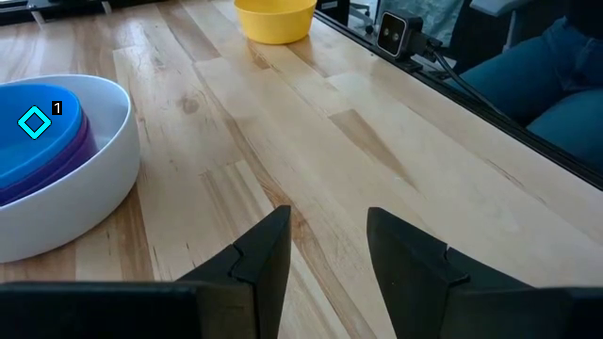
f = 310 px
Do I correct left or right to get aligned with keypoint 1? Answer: From what I can see, left.
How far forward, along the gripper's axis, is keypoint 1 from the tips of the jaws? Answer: Around 15.1 centimeters to go.
